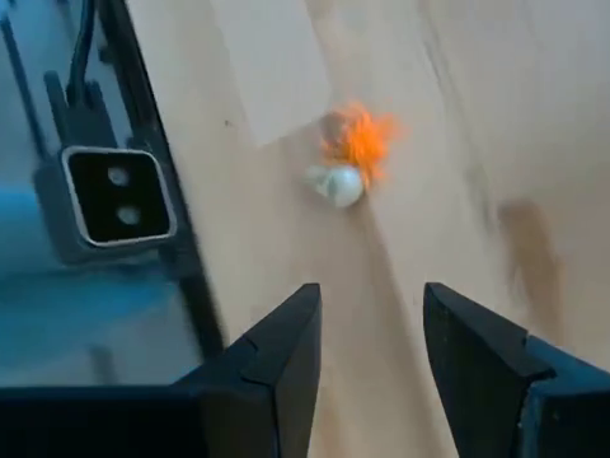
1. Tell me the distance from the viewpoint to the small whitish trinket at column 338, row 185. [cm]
16.0 cm or so.
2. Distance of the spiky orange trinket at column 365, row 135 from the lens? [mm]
160 mm.
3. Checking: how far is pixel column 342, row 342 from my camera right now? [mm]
Close to 176 mm.
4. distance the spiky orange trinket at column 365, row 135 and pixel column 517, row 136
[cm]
Best guess: 5.5 cm.
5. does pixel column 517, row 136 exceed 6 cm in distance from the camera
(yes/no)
Yes.
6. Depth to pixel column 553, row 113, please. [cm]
About 12.6 cm.
